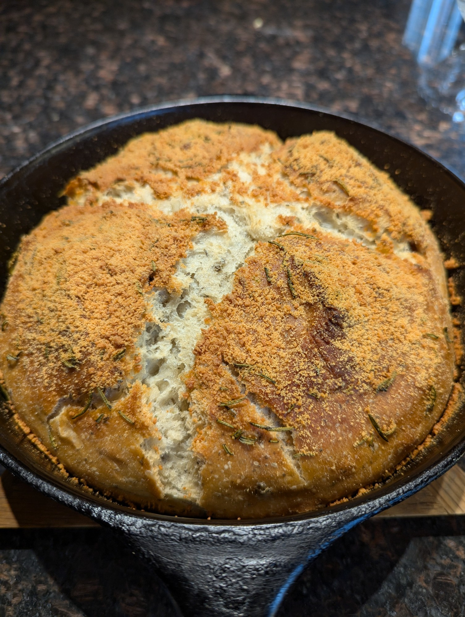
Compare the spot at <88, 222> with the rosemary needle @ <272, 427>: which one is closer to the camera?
The rosemary needle @ <272, 427> is closer to the camera.
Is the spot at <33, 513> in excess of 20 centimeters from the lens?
Yes.
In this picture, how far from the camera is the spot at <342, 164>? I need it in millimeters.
The depth is 367 millimeters.
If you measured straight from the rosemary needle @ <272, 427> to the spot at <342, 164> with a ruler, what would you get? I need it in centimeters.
Looks like 16.8 centimeters.
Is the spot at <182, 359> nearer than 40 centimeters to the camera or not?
Yes.
